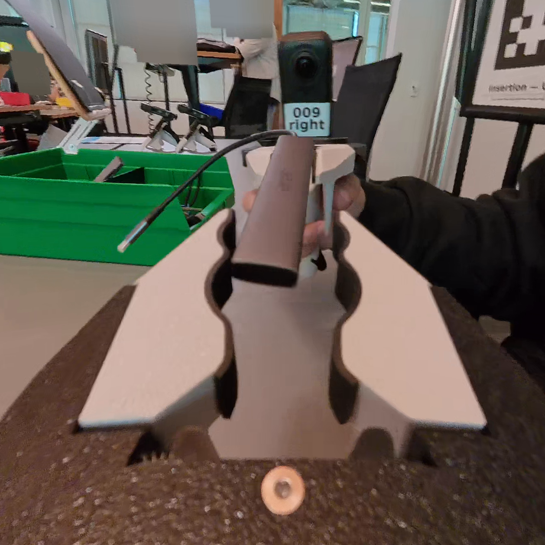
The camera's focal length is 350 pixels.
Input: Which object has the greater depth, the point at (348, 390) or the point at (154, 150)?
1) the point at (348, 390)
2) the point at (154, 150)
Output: 2) the point at (154, 150)
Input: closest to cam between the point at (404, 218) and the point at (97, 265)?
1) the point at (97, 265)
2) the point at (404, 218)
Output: 2) the point at (404, 218)
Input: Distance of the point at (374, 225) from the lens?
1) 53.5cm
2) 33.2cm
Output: 2) 33.2cm
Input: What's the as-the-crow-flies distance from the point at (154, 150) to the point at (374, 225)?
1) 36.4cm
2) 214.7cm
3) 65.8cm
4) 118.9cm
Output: 4) 118.9cm
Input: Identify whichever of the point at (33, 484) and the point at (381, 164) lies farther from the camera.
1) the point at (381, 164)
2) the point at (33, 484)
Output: 1) the point at (381, 164)
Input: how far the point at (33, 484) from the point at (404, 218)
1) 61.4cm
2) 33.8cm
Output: 2) 33.8cm
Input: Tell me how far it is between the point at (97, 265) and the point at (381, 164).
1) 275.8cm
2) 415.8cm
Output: 2) 415.8cm
